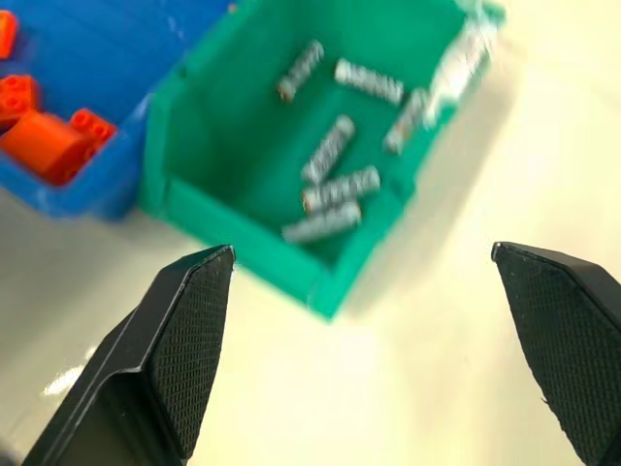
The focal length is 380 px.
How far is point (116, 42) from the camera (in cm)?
26.8
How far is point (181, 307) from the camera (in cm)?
7.0
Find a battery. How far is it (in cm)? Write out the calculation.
Location: (352, 75)
Opposite edges: (336, 69), (402, 94)
Span in pixels = sqrt((402 - 336)^2 + (94 - 69)^2) = 71 px
Physical span ≈ 5.1 cm
Depth = focal length * physical span / span in pixels = 380 * 5.1 / 71 = 27.3 cm
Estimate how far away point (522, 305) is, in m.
0.089
